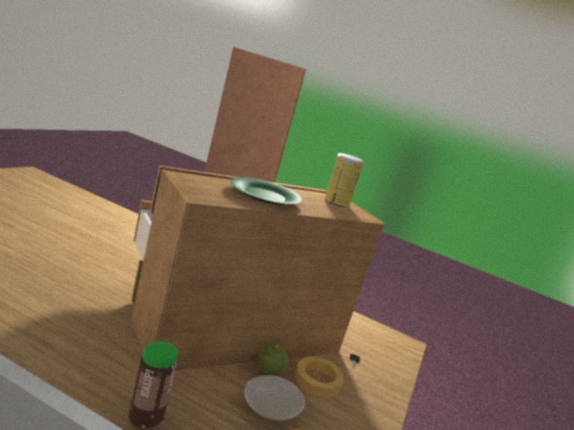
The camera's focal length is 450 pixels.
Query: What is the depth value of the bowl at (274, 398)? Answer in a sentence.
Result: From the lens, the bowl at (274, 398) is about 944 mm away.
Query: please estimate depth for the jar at (153, 385)
Answer in a sentence.
Result: The camera is separated from the jar at (153, 385) by 767 mm.
Query: depth of point (344, 340)
Answer in a sentence.
Result: From the viewpoint of this photo, point (344, 340) is 1238 mm away.
Query: Say the depth of point (341, 172). Answer in a sentence.
Result: Seen from the camera, point (341, 172) lies at a depth of 1085 mm.
Query: Hey, which is nearer the camera, point (187, 193) or point (125, 339)? Answer in a sentence.
Result: When point (187, 193) and point (125, 339) are compared by distance to the camera, the closer is point (187, 193).
Query: Quick check: how far is the plate at (266, 191) from the can at (343, 180)? Answer in a sentence.
Result: The can at (343, 180) lies at a distance from the plate at (266, 191) of about 194 mm.
Query: So how far away from us is the can at (343, 180) in this picture? Answer in a sentence.
Result: In camera coordinates, the can at (343, 180) has a depth of 1087 mm.
